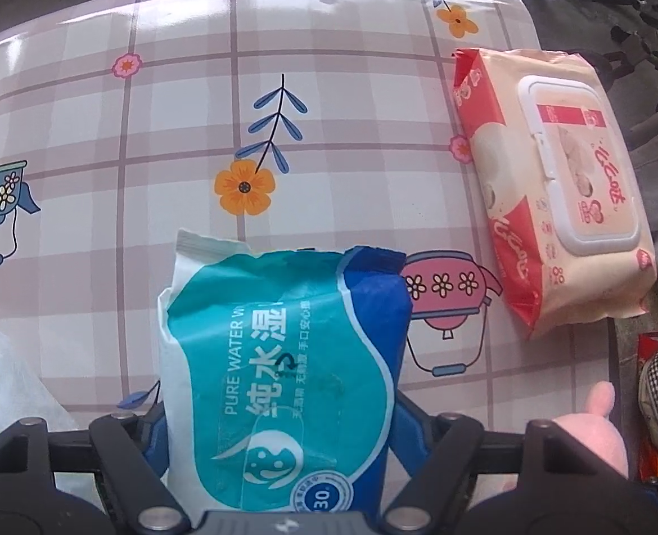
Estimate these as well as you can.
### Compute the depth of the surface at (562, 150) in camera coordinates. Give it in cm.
21.8 centimetres

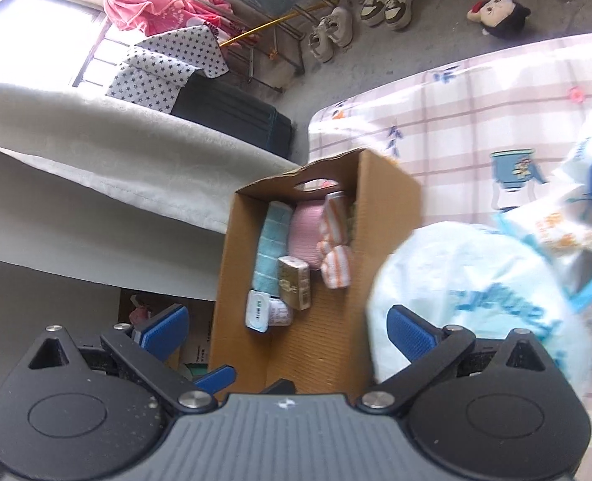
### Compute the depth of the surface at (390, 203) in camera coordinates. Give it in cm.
33.5 centimetres

